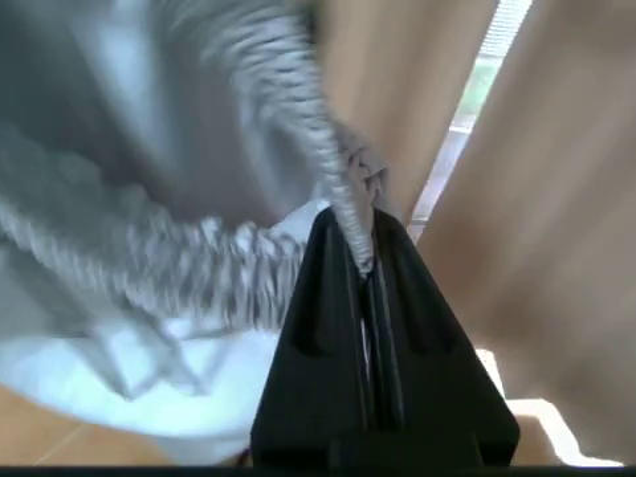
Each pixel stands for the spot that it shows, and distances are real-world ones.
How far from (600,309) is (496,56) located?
448 mm

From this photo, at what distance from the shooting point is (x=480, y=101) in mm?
634

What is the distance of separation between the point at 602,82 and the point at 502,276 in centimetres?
38.8

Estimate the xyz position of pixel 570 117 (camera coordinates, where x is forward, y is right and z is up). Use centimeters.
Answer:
(56.8, 33.6, 16.1)

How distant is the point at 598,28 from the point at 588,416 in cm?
76.2

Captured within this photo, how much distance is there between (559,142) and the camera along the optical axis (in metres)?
0.60

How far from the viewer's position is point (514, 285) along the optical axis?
2.620 feet

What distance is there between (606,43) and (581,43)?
2.7cm

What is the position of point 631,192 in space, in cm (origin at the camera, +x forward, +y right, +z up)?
(57.0, 42.0, 6.1)

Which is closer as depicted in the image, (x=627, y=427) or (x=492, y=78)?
(x=492, y=78)

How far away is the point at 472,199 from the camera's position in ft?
2.46

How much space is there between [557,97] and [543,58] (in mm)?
54

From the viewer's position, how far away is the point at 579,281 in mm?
702

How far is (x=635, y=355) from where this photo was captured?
716mm

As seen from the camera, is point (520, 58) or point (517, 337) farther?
point (517, 337)

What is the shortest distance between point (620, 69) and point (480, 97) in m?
0.18

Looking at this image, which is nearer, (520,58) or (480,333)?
(520,58)

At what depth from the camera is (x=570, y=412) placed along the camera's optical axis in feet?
2.97

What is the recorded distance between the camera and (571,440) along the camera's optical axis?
3.162 ft

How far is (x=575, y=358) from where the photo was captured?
0.81 metres

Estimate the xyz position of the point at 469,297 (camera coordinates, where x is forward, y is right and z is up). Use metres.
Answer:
(0.900, 0.318, -0.123)
